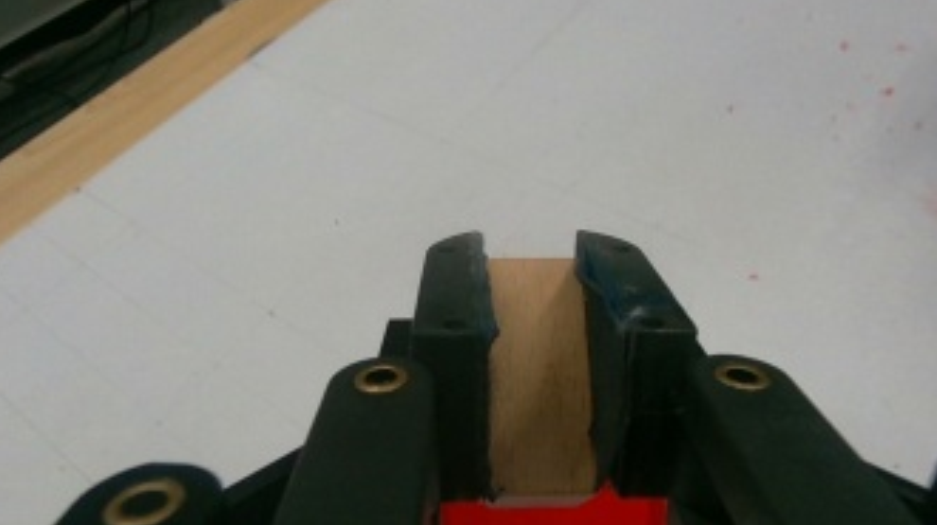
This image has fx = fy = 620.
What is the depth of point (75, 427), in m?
0.240
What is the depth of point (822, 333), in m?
0.225
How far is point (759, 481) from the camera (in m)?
0.061
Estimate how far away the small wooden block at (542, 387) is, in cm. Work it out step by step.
Physical size ≈ 3.7 cm
Edge pixels: (542, 259), (542, 495)
Apparent size = 495 − 259 = 236 px
Depth = focal length × physical size / apparent size = 620 × 3.7 / 236 = 9.7 cm
